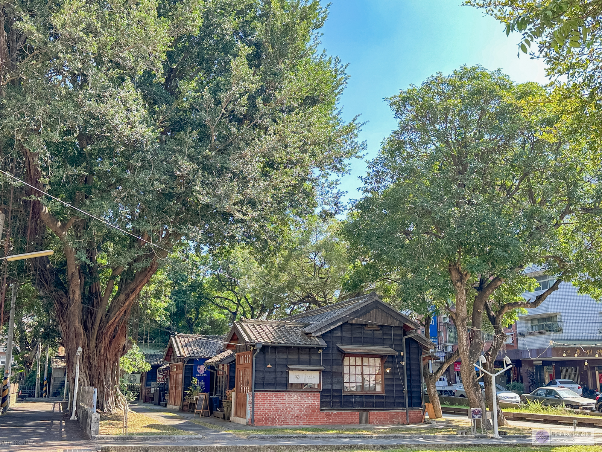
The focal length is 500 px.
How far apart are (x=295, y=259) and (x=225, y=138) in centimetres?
1473

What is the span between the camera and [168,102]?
18797mm

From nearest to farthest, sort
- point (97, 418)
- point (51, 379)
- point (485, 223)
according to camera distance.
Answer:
point (97, 418) < point (485, 223) < point (51, 379)

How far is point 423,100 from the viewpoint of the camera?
20266 mm

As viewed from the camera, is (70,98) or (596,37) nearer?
(596,37)

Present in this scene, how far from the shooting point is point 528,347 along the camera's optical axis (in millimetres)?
39594

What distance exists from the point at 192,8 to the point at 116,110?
17.1 ft

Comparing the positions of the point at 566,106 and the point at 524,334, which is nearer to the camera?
the point at 566,106

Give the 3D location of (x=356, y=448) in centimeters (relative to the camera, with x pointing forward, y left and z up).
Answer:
(1366, -152, -604)

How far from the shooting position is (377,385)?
2070 cm

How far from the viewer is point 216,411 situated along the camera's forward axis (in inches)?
945

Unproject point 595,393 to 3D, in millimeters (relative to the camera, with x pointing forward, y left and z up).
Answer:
(34312, -20140, -11400)

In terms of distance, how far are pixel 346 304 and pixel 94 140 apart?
1206cm

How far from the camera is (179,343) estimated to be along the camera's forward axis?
96.9 ft

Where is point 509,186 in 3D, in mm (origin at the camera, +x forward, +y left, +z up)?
(20641, -8559, 1631)

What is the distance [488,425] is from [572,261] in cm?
688

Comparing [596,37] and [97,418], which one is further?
[97,418]

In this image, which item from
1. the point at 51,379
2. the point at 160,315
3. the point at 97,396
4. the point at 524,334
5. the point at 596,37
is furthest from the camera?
the point at 51,379

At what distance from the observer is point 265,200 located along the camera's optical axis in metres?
17.9

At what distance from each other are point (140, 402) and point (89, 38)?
30717 millimetres

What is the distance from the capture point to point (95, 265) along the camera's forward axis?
2156cm

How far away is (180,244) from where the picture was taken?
67.3ft

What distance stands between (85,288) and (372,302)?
12.4 meters
